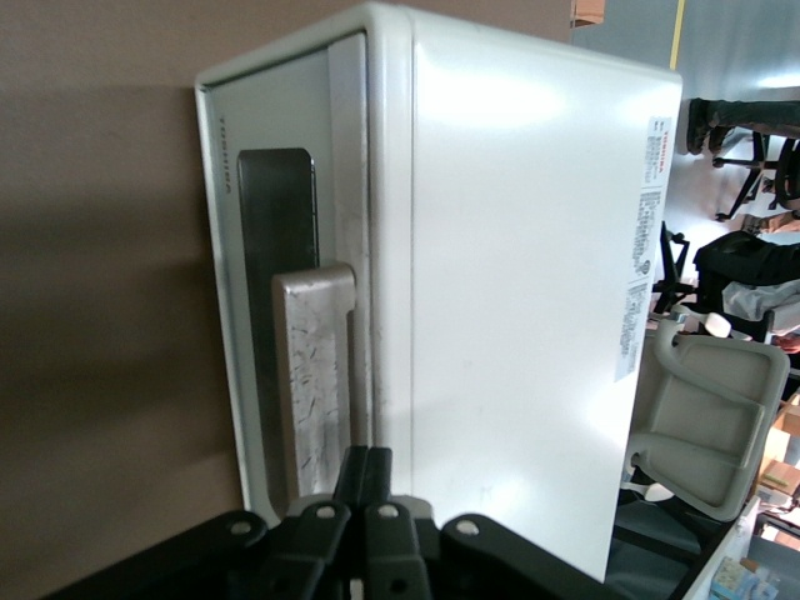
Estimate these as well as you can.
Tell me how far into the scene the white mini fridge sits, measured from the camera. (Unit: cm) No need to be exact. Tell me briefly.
Roughly 17cm from the viewpoint.

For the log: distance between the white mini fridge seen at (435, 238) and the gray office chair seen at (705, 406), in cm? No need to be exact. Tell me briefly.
About 133cm, straight-line.

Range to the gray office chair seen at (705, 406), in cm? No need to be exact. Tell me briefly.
It's 122cm away.

